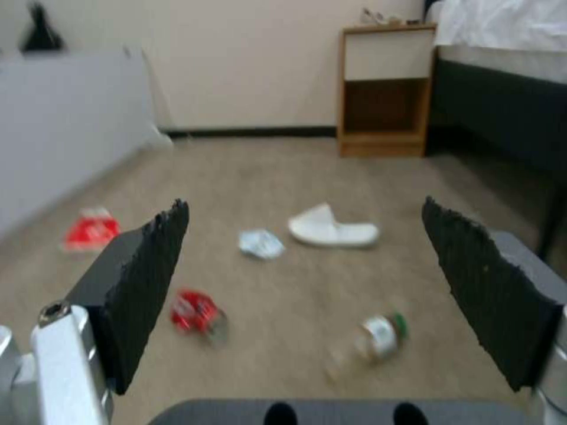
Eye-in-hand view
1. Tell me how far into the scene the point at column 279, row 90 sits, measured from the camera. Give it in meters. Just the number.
1.679
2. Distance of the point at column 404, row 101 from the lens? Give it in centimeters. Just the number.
155.8
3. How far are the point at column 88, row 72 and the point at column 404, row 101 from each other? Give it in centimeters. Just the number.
155.4
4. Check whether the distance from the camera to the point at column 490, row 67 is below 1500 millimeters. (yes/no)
yes
